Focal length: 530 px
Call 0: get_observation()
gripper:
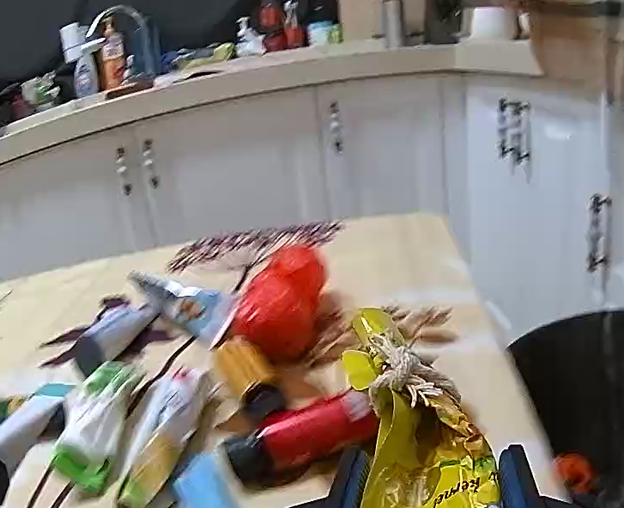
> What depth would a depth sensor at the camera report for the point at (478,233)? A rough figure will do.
around 127 cm
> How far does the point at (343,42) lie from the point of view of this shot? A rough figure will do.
around 167 cm
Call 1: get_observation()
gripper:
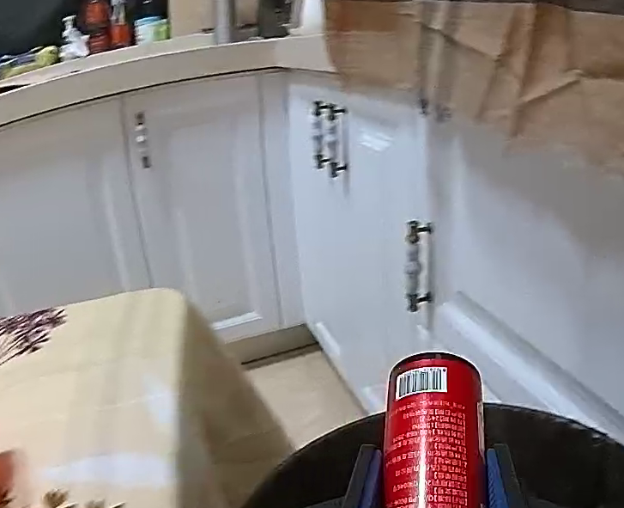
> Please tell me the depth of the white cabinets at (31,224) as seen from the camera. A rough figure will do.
around 103 cm
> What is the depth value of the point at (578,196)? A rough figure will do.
around 38 cm
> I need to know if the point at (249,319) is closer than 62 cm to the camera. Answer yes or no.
no
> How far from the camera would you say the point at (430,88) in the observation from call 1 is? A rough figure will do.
around 45 cm
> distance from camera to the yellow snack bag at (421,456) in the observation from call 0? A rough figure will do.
around 11 cm
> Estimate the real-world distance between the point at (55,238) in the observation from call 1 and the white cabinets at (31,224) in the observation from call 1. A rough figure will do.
around 6 cm
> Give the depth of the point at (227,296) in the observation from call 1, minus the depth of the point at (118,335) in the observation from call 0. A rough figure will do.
93 cm
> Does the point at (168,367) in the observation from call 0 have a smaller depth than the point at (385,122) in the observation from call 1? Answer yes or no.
yes
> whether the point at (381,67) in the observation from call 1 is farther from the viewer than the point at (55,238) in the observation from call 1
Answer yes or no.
no
